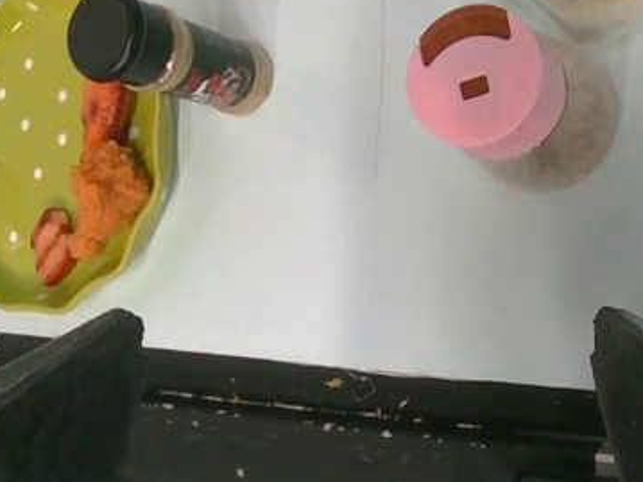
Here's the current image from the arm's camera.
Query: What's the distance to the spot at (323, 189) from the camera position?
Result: 39.6 cm
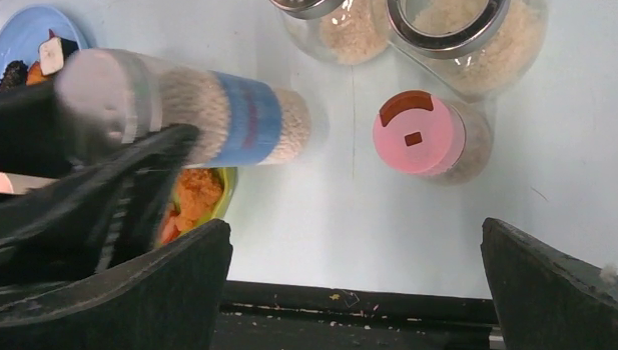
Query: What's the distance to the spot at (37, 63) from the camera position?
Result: 55.6 cm
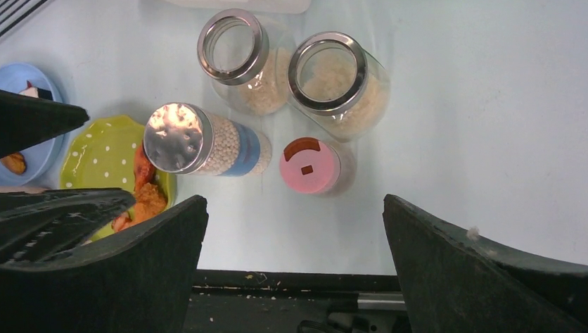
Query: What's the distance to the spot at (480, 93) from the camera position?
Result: 31.0 cm
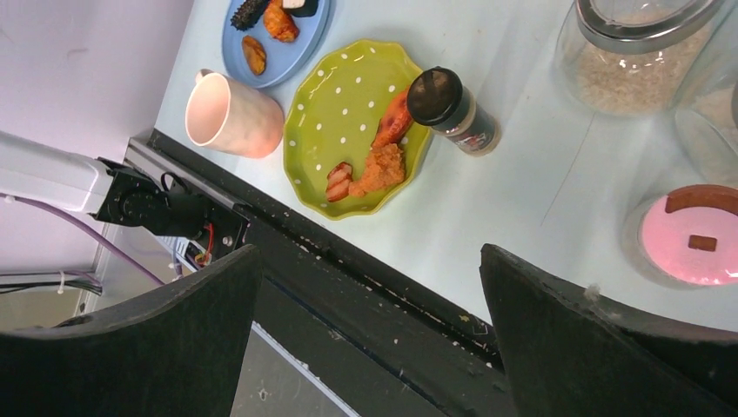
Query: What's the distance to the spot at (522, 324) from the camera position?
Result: 10.9 cm
